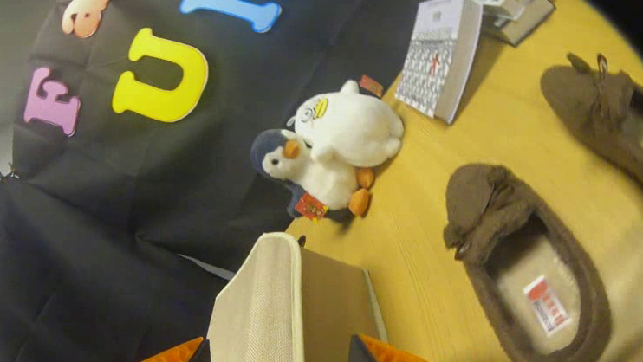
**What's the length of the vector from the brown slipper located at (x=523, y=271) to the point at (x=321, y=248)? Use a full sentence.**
Going straight from the brown slipper located at (x=523, y=271) to the point at (x=321, y=248) covers 0.439 m.

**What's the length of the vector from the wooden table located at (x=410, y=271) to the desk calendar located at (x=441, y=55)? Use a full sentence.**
Going straight from the wooden table located at (x=410, y=271) to the desk calendar located at (x=441, y=55) covers 0.355 m.

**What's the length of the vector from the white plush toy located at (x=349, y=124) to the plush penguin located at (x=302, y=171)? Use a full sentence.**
Going straight from the white plush toy located at (x=349, y=124) to the plush penguin located at (x=302, y=171) covers 0.124 m.

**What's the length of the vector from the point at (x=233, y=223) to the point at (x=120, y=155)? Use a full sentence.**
Going straight from the point at (x=233, y=223) to the point at (x=120, y=155) covers 0.497 m.

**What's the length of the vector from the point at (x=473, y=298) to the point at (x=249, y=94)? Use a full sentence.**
Going straight from the point at (x=473, y=298) to the point at (x=249, y=94) covers 0.757 m.

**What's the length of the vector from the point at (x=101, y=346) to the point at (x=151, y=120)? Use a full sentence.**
Going straight from the point at (x=101, y=346) to the point at (x=151, y=120) covers 0.833 m.

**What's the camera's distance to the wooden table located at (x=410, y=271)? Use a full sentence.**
The camera sees the wooden table located at (x=410, y=271) at a depth of 0.329 m.

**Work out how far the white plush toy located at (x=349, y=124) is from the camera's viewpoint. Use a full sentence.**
The z-distance from the camera to the white plush toy located at (x=349, y=124) is 0.461 m.

